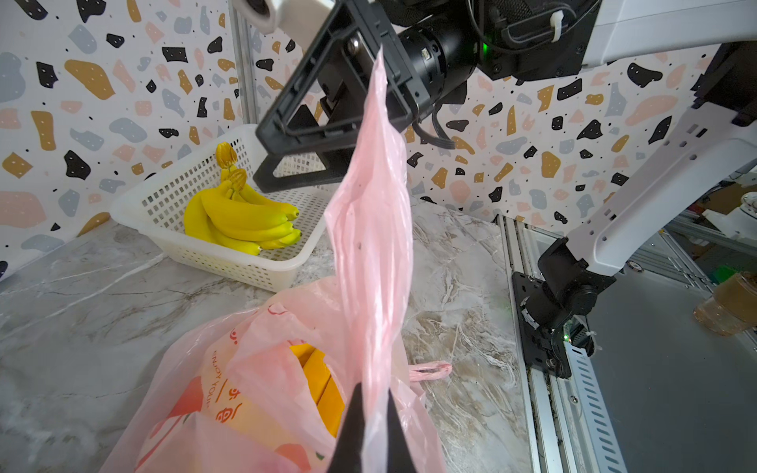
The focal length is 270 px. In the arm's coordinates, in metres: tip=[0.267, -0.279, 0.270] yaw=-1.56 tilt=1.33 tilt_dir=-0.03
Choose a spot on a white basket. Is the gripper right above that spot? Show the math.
White basket: at (135, 200)
Where the gripper would land: (374, 396)
Gap right in the image ≈ -0.306 m
Gap up in the image ≈ 0.274 m
Image right, in the arm's axes = (cos(yaw), sin(yaw)) = (cos(-1.56), sin(-1.56)) = (0.011, -1.000)
Image up, in the arm's axes = (-sin(yaw), cos(yaw)) = (1.000, 0.011)
Move = gap right × image right + gap up × image up = -0.306 × (0.011, -1.000) + 0.274 × (1.000, 0.011) = (0.271, 0.309) m
Target = tip + move = (0.267, -0.279) + (0.271, 0.309) = (0.538, 0.030) m
Distance to move = √(0.271² + 0.309²) = 0.411 m
Lined up (within 0.02 m)? 0.411 ≥ 0.02, so no
